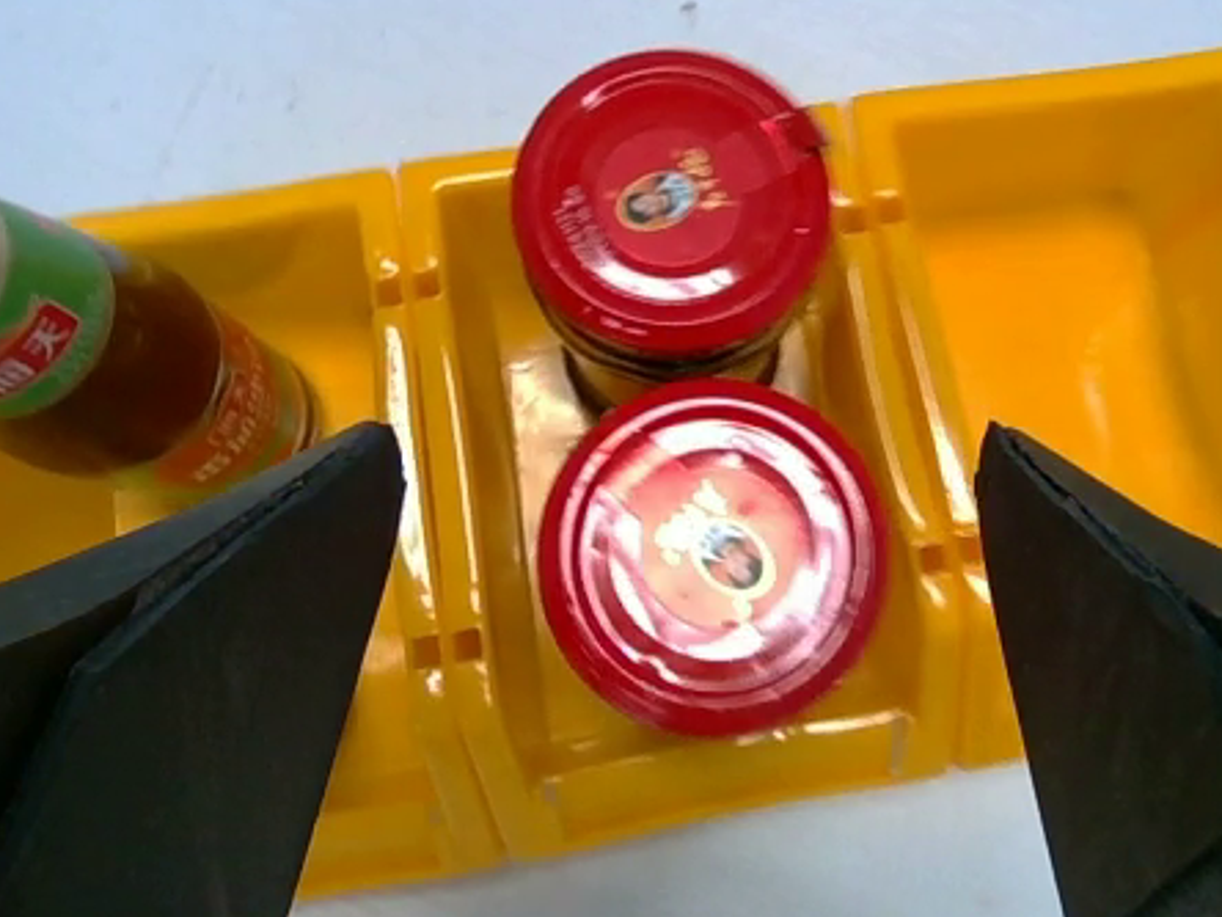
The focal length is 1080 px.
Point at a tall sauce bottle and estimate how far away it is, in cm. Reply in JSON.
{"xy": [26, 329], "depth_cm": 19.2}
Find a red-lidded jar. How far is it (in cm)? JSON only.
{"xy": [711, 549], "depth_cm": 19.9}
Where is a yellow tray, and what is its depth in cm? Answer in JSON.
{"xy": [1077, 260], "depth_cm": 36.3}
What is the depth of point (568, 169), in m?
0.218
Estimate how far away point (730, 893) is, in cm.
30.8
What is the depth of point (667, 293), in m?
0.212
